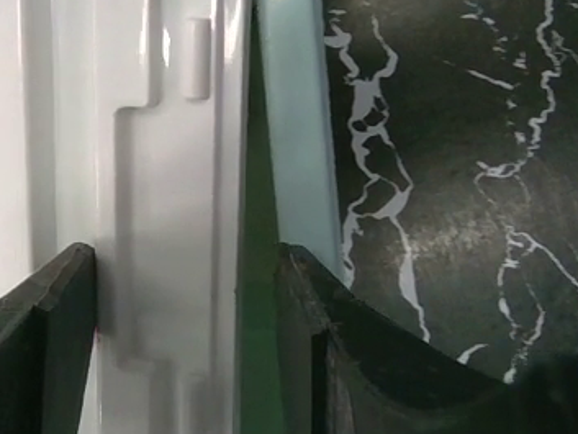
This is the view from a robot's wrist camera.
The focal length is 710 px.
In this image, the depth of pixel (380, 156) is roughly 11.6 inches.
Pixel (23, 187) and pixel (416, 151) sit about 7.1 inches from each other.
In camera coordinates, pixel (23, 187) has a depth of 5.9 inches.
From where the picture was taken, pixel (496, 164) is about 11.4 inches away.
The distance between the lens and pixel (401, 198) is 11.7 inches.
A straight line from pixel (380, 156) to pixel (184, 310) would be 6.5 inches long.
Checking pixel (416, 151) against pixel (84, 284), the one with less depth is pixel (84, 284).
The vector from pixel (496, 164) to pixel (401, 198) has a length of 1.5 inches.
